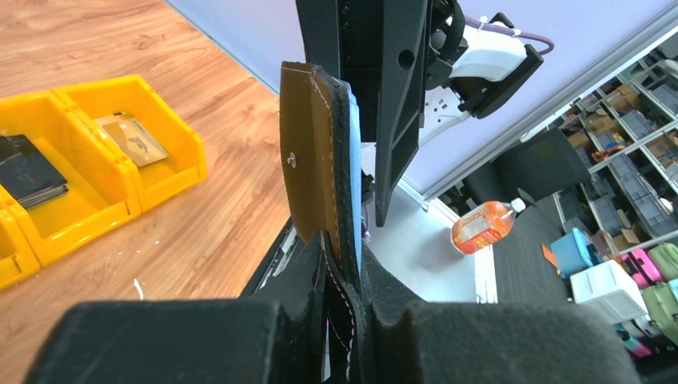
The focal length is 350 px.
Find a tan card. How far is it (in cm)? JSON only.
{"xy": [132, 139], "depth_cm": 52.5}
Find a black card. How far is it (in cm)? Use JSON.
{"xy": [28, 172], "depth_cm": 40.5}
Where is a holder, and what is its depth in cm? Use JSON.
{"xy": [308, 168], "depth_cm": 14.1}
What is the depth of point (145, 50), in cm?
65.9
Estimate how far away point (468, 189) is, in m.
2.387
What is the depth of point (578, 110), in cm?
549.7
